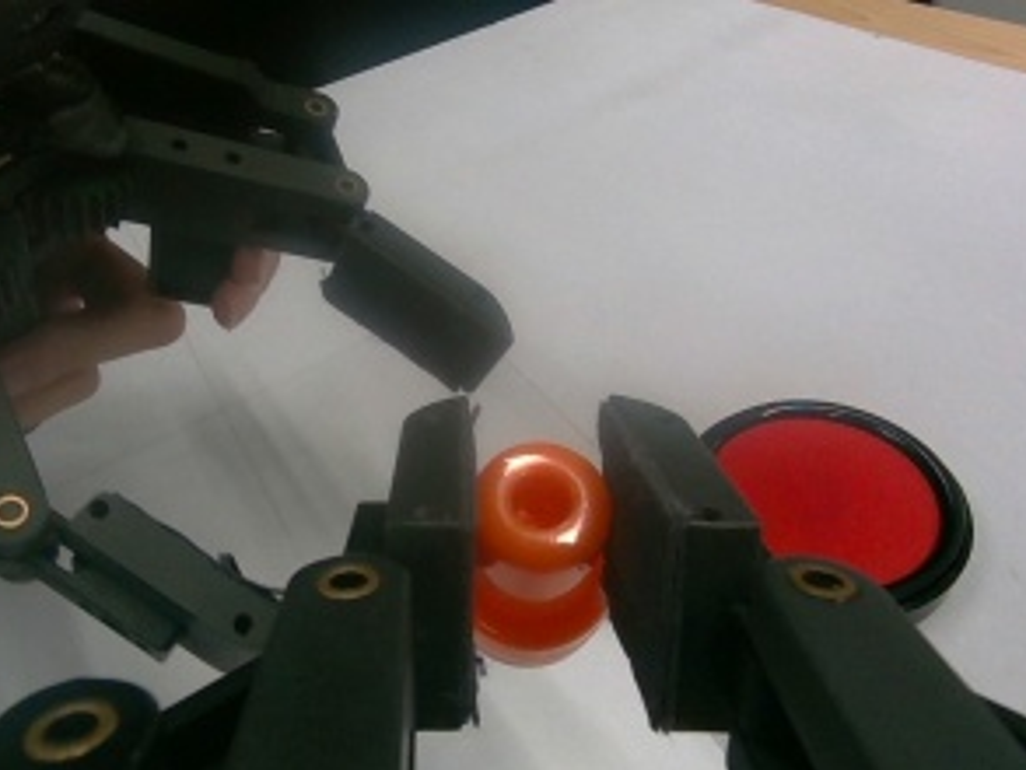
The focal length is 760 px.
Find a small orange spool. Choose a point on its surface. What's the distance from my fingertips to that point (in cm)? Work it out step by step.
Where the fingertips would meet: at (531, 463), depth ~ 11.2 cm
Small orange spool: at (541, 488), depth ~ 9.6 cm
Forward = object depth - fingertip depth = 9.6 - 11.2 = -1.6 cm
Right of the fingertips ~ 0.0 cm
Down from the fingertips ~ 0.2 cm
Straight-line distance = sqrt(forward**2 + right**2 + down**2) = sqrt((-1.6)**2 + 0.0**2 + 0.2**2) = 1.6 cm
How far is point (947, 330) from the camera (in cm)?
24.5
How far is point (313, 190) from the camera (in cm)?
15.1
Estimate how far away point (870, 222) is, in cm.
29.1
